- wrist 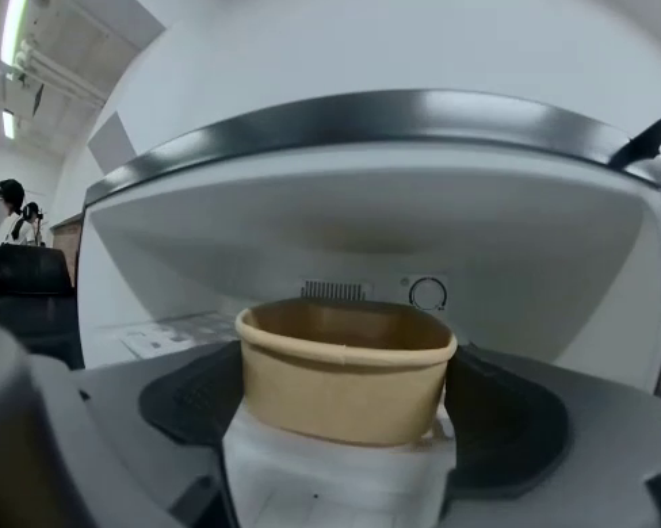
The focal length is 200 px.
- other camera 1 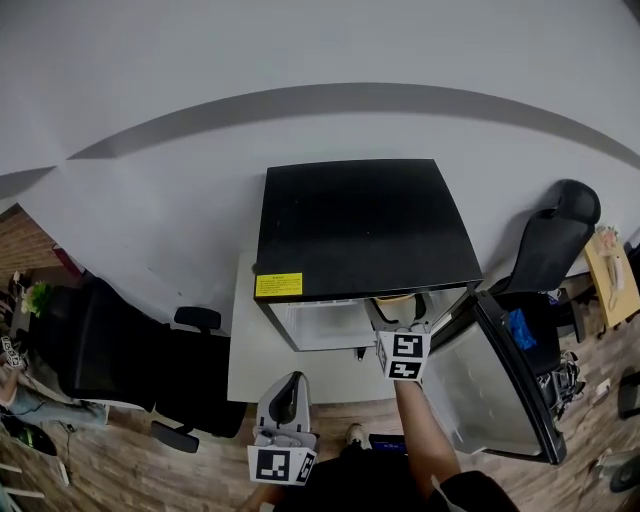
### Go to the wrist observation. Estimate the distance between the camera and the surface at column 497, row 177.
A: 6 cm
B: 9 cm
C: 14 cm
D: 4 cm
A

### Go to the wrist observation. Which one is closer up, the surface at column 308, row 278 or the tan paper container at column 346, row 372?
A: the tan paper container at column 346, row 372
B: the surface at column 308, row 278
A

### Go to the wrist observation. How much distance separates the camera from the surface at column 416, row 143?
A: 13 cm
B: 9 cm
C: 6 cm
C

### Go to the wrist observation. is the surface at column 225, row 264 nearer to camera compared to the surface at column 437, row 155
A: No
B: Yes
A

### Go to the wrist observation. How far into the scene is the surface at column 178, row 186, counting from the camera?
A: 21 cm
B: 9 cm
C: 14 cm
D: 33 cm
B

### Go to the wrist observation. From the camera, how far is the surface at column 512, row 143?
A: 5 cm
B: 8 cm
A

